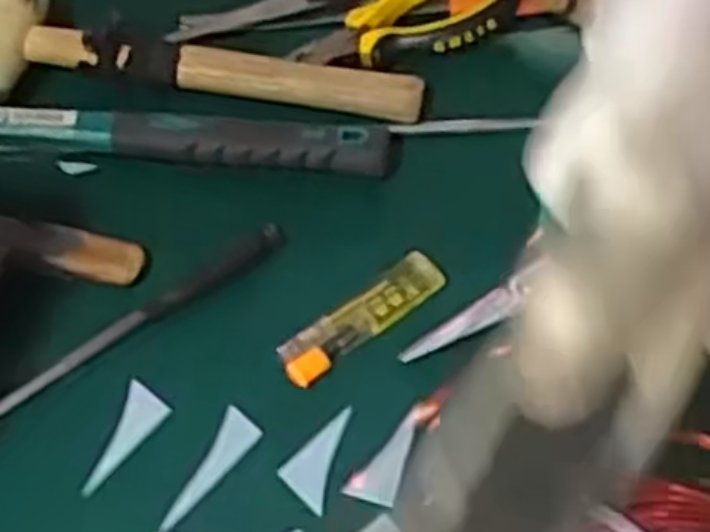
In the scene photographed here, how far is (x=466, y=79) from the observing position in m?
0.58

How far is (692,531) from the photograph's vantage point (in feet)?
0.85

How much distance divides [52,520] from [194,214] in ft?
0.55

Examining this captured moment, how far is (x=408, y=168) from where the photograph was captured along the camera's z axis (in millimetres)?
554

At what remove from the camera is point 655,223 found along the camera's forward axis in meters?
0.18

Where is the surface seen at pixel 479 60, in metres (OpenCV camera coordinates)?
(0.068, -0.113, 0.585)

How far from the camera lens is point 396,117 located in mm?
565

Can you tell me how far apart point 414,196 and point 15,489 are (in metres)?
0.24

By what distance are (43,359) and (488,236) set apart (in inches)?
8.80

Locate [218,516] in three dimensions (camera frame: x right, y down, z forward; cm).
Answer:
(-6.0, 11.0, 46.1)

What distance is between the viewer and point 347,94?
565 mm

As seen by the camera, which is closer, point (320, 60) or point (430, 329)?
point (430, 329)

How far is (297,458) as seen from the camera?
0.47 meters

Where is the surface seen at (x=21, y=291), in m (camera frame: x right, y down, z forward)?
(-0.160, 0.012, 0.508)

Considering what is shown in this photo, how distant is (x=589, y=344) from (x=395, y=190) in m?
0.37

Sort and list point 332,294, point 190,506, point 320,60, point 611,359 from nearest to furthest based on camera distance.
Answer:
point 611,359, point 190,506, point 332,294, point 320,60

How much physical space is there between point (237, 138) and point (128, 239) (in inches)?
2.98

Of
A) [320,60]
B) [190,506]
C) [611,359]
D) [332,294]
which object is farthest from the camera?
[320,60]

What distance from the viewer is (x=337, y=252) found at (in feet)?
1.72

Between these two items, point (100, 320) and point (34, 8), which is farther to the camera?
point (34, 8)

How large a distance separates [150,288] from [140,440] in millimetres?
78

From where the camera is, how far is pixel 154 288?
518mm
